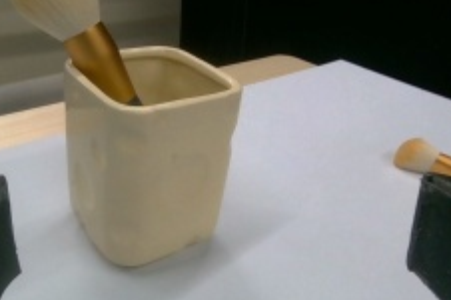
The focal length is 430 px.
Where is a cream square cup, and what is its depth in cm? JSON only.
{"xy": [148, 151], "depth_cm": 21.3}
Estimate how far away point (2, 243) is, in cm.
8.3
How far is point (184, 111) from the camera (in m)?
0.213
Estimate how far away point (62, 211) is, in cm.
30.3
